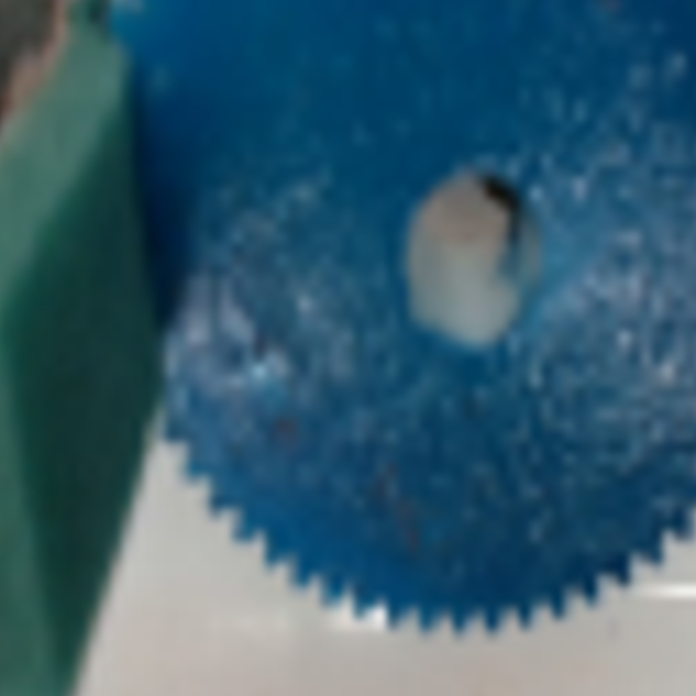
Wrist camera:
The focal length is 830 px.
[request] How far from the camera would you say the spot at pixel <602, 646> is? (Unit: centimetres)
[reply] 38.2
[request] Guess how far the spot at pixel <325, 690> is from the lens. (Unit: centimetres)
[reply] 40.0
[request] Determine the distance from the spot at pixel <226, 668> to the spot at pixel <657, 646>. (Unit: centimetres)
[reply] 21.7
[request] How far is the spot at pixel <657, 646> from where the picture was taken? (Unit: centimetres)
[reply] 38.1
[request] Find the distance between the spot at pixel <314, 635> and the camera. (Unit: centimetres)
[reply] 39.1
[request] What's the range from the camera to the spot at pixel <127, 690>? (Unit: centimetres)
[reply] 41.0
